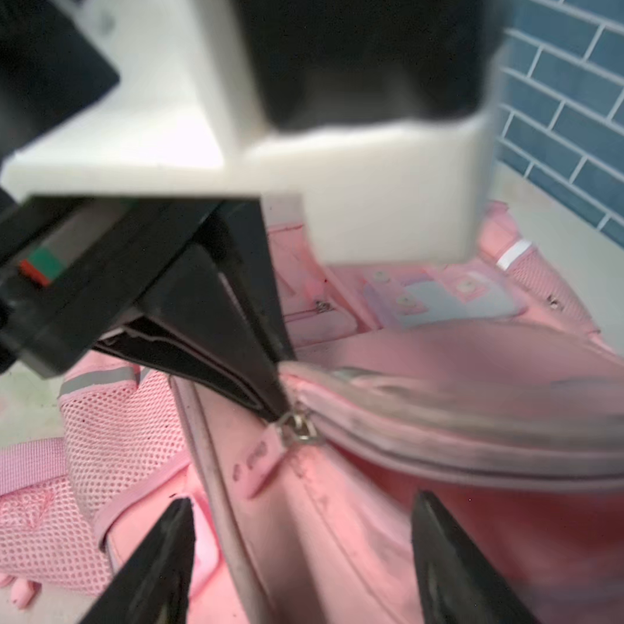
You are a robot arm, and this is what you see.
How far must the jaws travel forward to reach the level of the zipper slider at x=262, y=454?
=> About 26 mm
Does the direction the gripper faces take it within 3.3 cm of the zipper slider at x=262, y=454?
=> Yes
